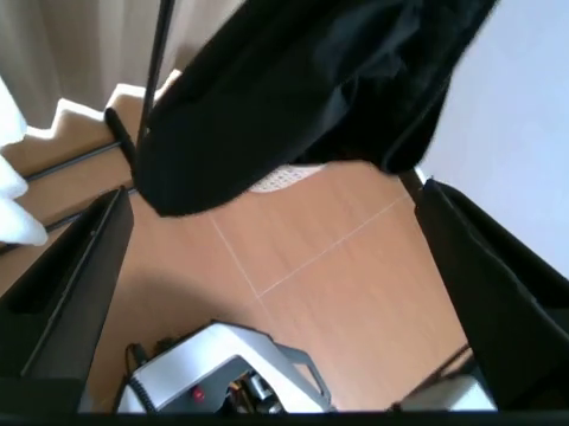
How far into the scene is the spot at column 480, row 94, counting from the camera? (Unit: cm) 131.4 cm from the camera.
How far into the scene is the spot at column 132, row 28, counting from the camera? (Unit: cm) 102.4 cm from the camera.
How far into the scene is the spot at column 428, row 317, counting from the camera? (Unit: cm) 157.2 cm from the camera.
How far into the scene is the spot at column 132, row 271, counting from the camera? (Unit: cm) 115.7 cm from the camera.
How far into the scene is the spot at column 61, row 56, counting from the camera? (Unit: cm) 96.6 cm from the camera.
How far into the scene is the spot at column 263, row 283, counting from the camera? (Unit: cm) 132.6 cm from the camera.
